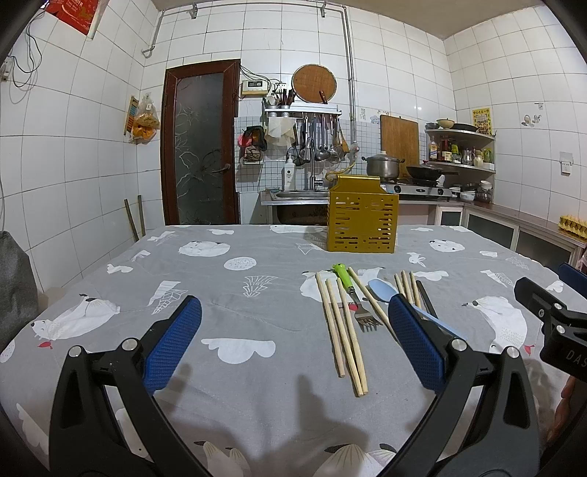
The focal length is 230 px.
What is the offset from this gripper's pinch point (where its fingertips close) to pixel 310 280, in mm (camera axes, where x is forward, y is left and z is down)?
(230, -28, 40)

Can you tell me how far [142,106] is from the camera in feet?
4.280

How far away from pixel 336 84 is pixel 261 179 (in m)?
1.022

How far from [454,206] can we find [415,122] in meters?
0.908

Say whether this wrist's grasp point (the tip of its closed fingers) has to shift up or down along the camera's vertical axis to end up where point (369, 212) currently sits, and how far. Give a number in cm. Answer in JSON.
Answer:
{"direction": "up", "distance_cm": 7.9}

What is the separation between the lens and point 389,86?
63.91 inches

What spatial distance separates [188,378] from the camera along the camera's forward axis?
0.160m

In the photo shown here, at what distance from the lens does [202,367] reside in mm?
177

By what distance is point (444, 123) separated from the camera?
1.548 metres

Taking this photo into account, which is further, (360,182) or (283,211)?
(283,211)

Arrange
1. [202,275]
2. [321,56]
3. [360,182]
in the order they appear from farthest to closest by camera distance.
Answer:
[321,56]
[360,182]
[202,275]

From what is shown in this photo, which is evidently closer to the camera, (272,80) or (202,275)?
(202,275)

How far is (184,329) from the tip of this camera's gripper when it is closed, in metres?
0.066

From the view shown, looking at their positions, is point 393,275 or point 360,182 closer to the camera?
point 393,275

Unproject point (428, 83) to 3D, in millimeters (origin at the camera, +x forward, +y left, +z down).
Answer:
(1653, -1404, -1568)

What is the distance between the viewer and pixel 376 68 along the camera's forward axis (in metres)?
1.561

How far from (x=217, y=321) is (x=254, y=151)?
1448mm

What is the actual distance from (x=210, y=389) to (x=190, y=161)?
1779 millimetres

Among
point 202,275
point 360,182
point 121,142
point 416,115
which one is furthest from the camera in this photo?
point 416,115

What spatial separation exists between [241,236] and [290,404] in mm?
471

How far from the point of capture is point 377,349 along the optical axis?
0.203 meters

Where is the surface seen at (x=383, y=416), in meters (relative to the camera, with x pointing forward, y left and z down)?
(0.124, -0.070, 0.143)

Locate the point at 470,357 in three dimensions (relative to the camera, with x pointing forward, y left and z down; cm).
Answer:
(5.0, -5.9, 4.2)

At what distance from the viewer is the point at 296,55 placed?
57.43 inches

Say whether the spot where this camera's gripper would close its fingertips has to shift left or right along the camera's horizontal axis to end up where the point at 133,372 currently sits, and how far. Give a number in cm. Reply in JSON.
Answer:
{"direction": "left", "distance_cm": 4.9}

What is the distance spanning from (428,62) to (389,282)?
2.632 m

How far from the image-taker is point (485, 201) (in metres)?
1.489
